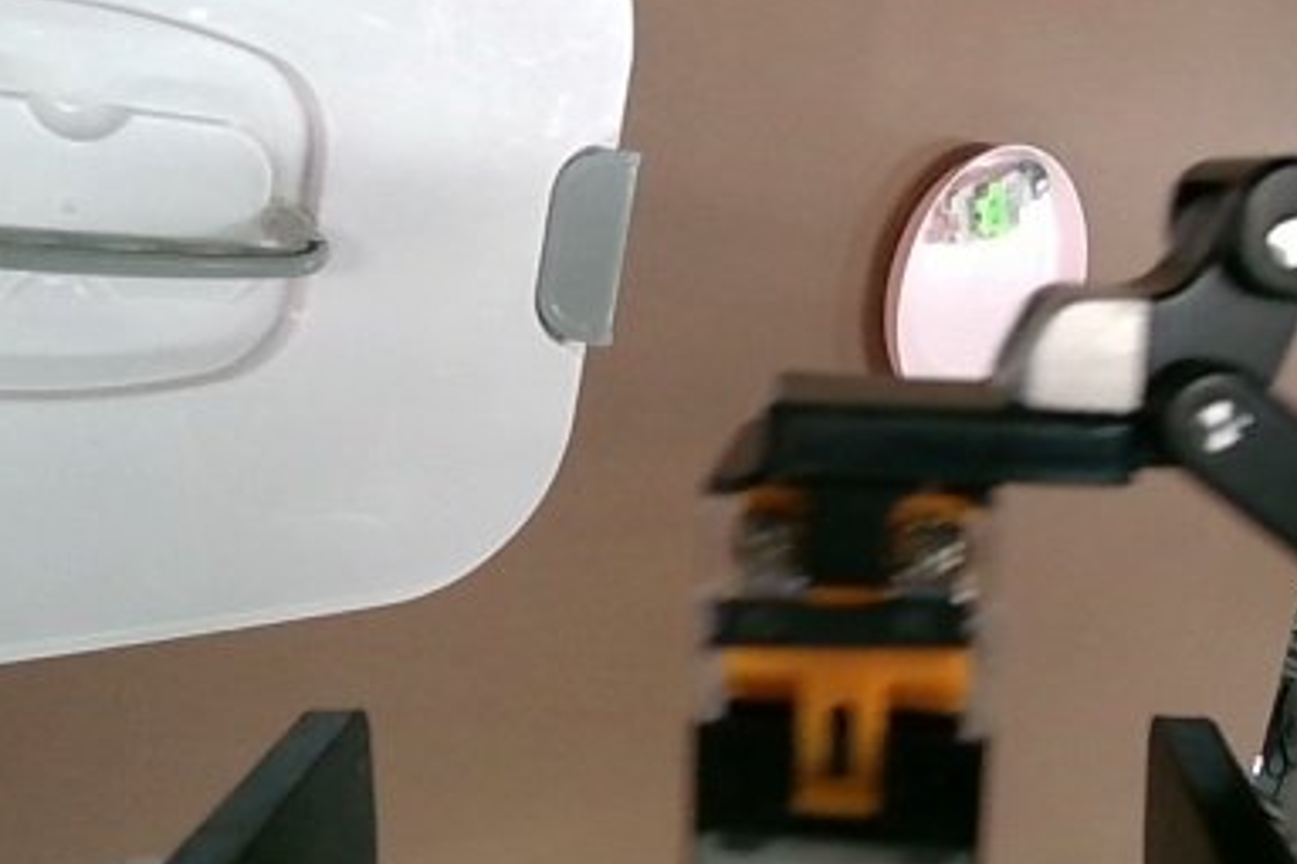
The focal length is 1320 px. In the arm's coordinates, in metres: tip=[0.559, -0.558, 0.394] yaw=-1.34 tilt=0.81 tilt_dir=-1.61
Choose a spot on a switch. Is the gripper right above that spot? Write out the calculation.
Switch: at (831, 767)
Going straight down, the gripper lands at: (758, 789)
Gap right in the picture ≈ 0.006 m
Gap up in the picture ≈ 0.004 m
Picture right, in the arm's axes = (cos(yaw), sin(yaw)) = (cos(-1.34), sin(-1.34)) = (0.229, -0.973)
Picture up, in the arm's axes = (-sin(yaw), cos(yaw)) = (0.973, 0.229)
Move = gap right · picture right + gap up · picture up = 0.006 · (0.229, -0.973) + 0.004 · (0.973, 0.229) = (0.005, -0.005) m
Goal = tip + move = (0.559, -0.558) + (0.005, -0.005) = (0.564, -0.563) m
Distance to move = √(0.005² + (-0.005)²) = 0.007 m
Lined up (within 0.02 m)? 0.007 < 0.02, so yes
